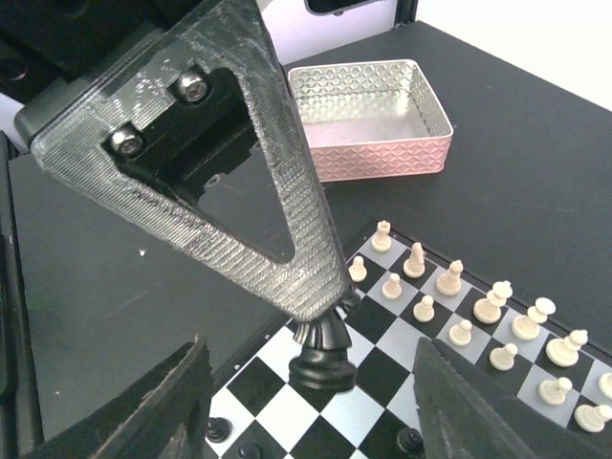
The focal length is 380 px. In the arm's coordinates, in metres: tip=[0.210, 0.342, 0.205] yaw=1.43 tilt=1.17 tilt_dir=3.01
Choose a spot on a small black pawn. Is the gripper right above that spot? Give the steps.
Small black pawn: at (217, 427)
Where the gripper would land: (312, 360)
Error right in the image ≈ -0.068 m
Error up in the image ≈ 0.025 m (measured in the arm's xy plane; from this camera angle, the point appears below the landing spot)
Image right, in the arm's axes = (cos(yaw), sin(yaw)) = (cos(1.43), sin(1.43)) = (0.140, 0.990)
Image up, in the arm's axes = (-sin(yaw), cos(yaw)) = (-0.990, 0.140)
Move = error right · image right + error up · image up = -0.068 · (0.140, 0.990) + 0.025 · (-0.990, 0.140) = (-0.034, -0.064) m
New position = tip + move = (0.210, 0.342) + (-0.034, -0.064) = (0.176, 0.278) m
Length of the move = √((-0.034)² + (-0.064)²) = 0.072 m
Lined up (within 0.02 m)? 0.072 ≥ 0.02, so no
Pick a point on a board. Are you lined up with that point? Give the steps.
Board: at (294, 421)
Where the gripper would land: (312, 360)
Error right in the image ≈ -0.018 m
Error up in the image ≈ 0.031 m (measured in the arm's xy plane; from this camera angle, the point appears below the landing spot)
Image right, in the arm's axes = (cos(yaw), sin(yaw)) = (cos(1.43), sin(1.43)) = (0.140, 0.990)
Image up, in the arm's axes = (-sin(yaw), cos(yaw)) = (-0.990, 0.140)
Move = error right · image right + error up · image up = -0.018 · (0.140, 0.990) + 0.031 · (-0.990, 0.140) = (-0.033, -0.013) m
New position = tip + move = (0.210, 0.342) + (-0.033, -0.013) = (0.177, 0.329) m
Length of the move = √((-0.033)² + (-0.013)²) = 0.035 m
Lined up (within 0.02 m)? 0.035 ≥ 0.02, so no
